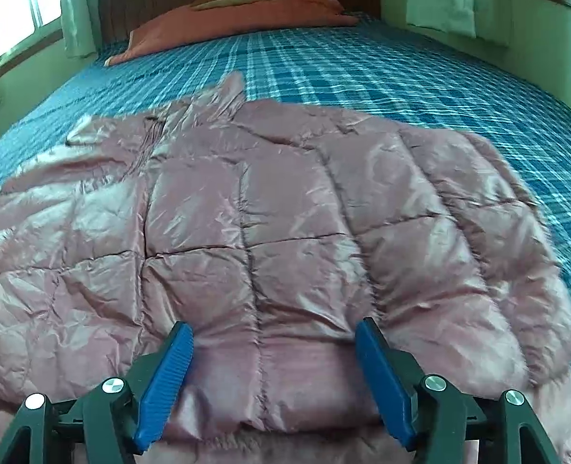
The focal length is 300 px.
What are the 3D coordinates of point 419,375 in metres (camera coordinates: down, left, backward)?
(0.040, -0.039, -0.072)

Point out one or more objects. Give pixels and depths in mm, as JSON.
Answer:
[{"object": "shiny pink quilted puffer jacket", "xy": [251, 237], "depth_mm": 146}, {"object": "blue plaid bedspread", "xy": [438, 72], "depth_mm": 437}]

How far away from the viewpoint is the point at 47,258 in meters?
0.142

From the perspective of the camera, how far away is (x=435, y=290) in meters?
0.117

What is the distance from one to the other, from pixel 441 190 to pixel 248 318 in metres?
0.132

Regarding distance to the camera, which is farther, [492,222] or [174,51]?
[174,51]

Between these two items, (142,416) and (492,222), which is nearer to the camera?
(142,416)

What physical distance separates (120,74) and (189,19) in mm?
562

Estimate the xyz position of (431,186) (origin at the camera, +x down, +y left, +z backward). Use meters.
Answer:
(-0.029, -0.088, -0.164)

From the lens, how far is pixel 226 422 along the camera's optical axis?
87 millimetres

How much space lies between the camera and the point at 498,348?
0.308 feet

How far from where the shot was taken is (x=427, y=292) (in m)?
0.117

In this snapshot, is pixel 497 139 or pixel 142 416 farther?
pixel 497 139

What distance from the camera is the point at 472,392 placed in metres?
0.083

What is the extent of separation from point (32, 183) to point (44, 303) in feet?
0.531

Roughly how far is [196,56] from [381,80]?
1.663 feet

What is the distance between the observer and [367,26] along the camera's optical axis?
0.967 m

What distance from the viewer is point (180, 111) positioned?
0.277 meters
